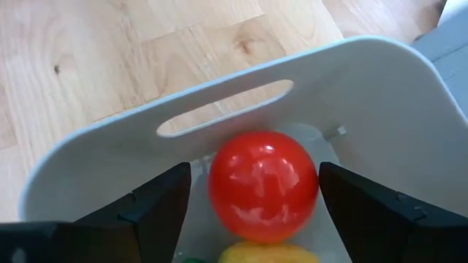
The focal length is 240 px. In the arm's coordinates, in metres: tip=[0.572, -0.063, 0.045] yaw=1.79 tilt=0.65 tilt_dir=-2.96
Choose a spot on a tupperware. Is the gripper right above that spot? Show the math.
Tupperware: at (380, 109)
Spot straight below the gripper: (257, 175)
Offset right in the picture ≈ 0.055 m
Offset up in the picture ≈ 0.028 m
Picture right, in the arm's axes = (cos(yaw), sin(yaw)) = (cos(1.79), sin(1.79)) = (-0.217, 0.976)
Picture up, in the arm's axes = (-sin(yaw), cos(yaw)) = (-0.976, -0.217)
Move = offset right × picture right + offset up × picture up = 0.055 × (-0.217, 0.976) + 0.028 × (-0.976, -0.217) = (-0.039, 0.048) m
Goal = tip + move = (0.572, -0.063) + (-0.039, 0.048) = (0.533, -0.015) m
Length of the move = √((-0.039)² + 0.048²) = 0.062 m
Lined up (within 0.02 m)? 0.062 ≥ 0.02, so no
